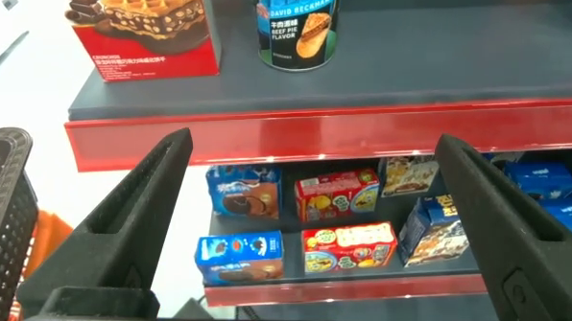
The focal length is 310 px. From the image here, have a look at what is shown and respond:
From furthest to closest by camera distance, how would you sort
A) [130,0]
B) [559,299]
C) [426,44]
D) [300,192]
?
[300,192]
[426,44]
[130,0]
[559,299]

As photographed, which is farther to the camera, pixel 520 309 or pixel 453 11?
pixel 453 11

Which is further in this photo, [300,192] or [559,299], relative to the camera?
[300,192]

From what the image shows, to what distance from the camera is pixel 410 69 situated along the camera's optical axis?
249 mm

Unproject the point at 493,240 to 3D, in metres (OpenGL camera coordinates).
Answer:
(0.060, -0.023, -0.090)

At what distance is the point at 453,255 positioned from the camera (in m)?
0.54

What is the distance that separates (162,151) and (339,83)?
6.46 inches

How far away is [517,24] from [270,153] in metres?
0.28

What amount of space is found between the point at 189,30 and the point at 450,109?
196 millimetres

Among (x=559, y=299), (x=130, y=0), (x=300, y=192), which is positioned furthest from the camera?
(x=300, y=192)

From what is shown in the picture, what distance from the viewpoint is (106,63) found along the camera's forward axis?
0.769 ft

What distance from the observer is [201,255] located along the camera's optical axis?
488 mm

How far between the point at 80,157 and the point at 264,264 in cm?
33.4

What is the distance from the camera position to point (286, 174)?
2.010ft

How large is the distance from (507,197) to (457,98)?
0.16m

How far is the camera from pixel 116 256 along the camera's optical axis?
0.240 ft

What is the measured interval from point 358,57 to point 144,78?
0.17 m

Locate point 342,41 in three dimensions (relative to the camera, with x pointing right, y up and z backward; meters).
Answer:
(0.050, 0.106, -0.279)

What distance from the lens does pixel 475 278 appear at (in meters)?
0.54

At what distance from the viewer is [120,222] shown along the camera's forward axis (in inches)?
3.28

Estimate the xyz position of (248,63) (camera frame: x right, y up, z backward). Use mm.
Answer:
(-32, 80, -259)

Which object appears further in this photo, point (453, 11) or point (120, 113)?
point (453, 11)

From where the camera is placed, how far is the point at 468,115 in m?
0.23
